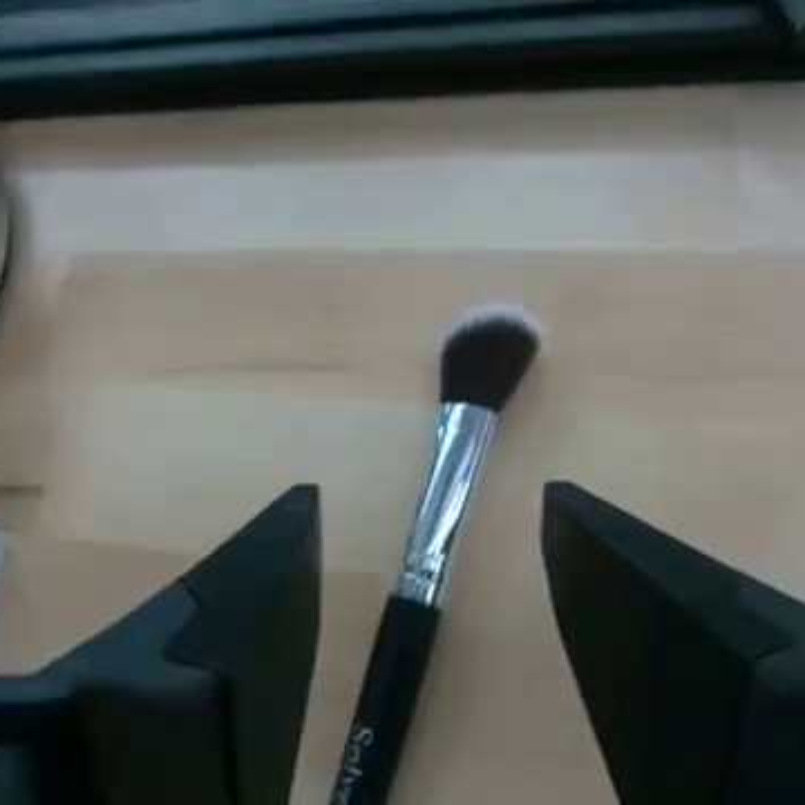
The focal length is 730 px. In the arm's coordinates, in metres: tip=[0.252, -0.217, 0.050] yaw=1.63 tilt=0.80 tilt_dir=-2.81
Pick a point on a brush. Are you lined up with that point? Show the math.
Brush: pixel (446, 484)
Spot straight below the gripper: (498, 584)
Error right in the picture: about -0.010 m
Error up in the picture: about 0.022 m
Picture right, in the arm's axes = (cos(yaw), sin(yaw)) = (cos(1.63), sin(1.63)) = (-0.059, 0.998)
Picture up, in the arm's axes = (-sin(yaw), cos(yaw)) = (-0.998, -0.059)
Move = error right * picture right + error up * picture up = -0.010 * (-0.059, 0.998) + 0.022 * (-0.998, -0.059) = (-0.021, -0.011) m
Goal = tip + move = (0.252, -0.217) + (-0.021, -0.011) = (0.231, -0.228) m
Distance to move = sqrt((-0.021)^2 + (-0.011)^2) = 0.024 m
Lined up (within 0.02 m)? 0.024 >= 0.02, so no
